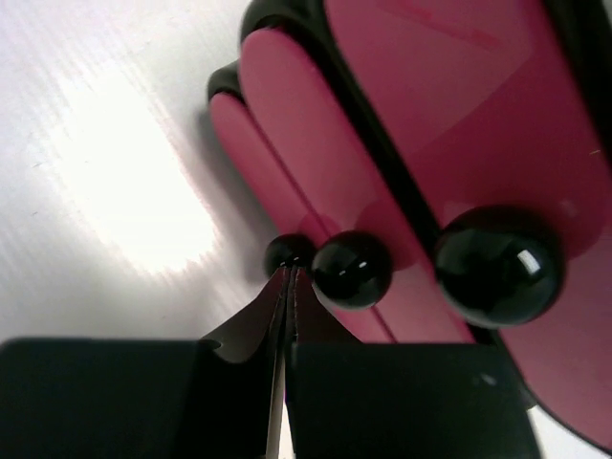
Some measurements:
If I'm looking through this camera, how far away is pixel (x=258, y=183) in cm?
20.0

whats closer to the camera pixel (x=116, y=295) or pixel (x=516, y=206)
pixel (x=516, y=206)

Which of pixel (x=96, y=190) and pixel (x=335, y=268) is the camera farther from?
pixel (x=96, y=190)

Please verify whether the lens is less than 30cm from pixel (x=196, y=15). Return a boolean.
True

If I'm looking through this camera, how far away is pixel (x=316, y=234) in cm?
17.9

